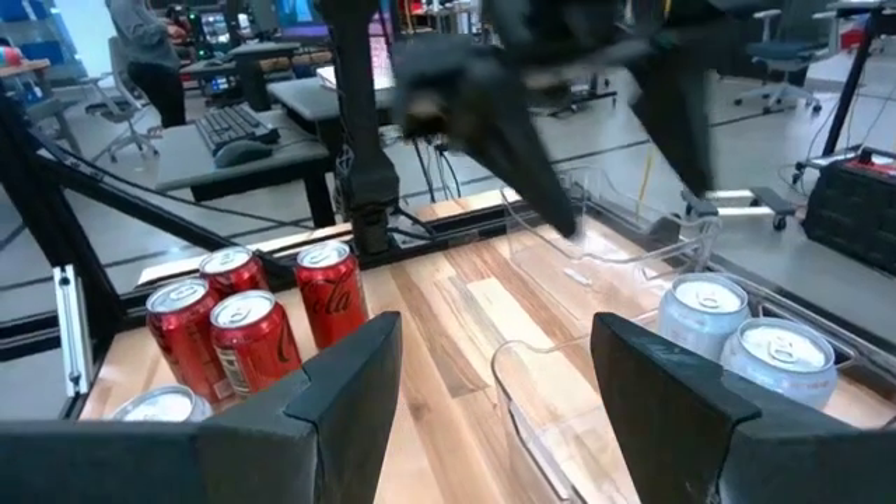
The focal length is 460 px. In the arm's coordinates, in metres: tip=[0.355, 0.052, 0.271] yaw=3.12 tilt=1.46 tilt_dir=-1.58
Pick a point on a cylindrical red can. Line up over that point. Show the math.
Cylindrical red can: at (254, 340)
Going straight down, the gripper lands: below the picture
Gap right in the picture ≈ -0.201 m
Gap up in the picture ≈ 0.221 m
Picture right, in the arm's axes = (cos(yaw), sin(yaw)) = (cos(3.12), sin(3.12)) = (-1.000, 0.022)
Picture up, in the arm's axes = (-sin(yaw), cos(yaw)) = (-0.022, -1.000)
Move = gap right * picture right + gap up * picture up = -0.201 * (-1.000, 0.022) + 0.221 * (-0.022, -1.000) = (0.196, -0.225) m
Goal = tip + move = (0.355, 0.052) + (0.196, -0.225) = (0.551, -0.173) m
Distance to move = sqrt(0.196^2 + (-0.225)^2) = 0.298 m
Already lined up (within 0.02 m)? 0.298 >= 0.02, so no
